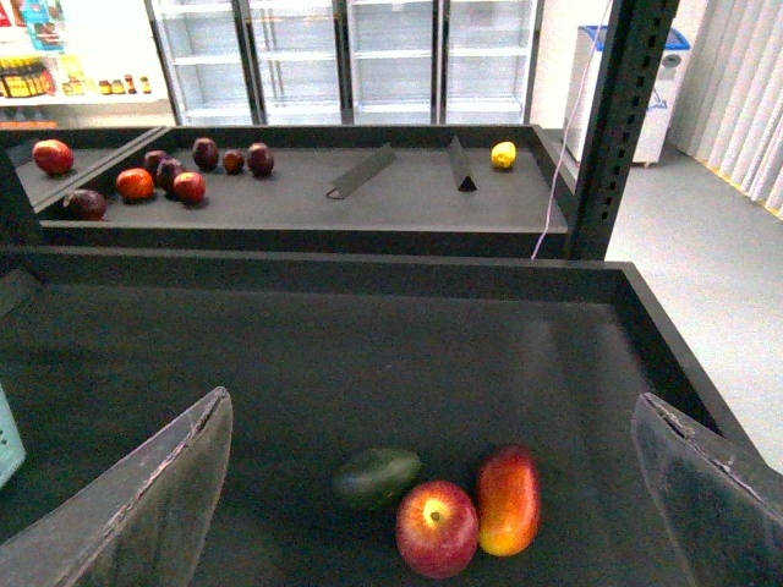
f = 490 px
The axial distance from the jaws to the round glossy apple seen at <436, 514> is 21.4 cm.
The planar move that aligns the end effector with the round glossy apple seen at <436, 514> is 3.2 cm to the right and 32.7 cm down.
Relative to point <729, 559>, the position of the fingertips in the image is higher.
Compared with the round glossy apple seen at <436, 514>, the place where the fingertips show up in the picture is higher.
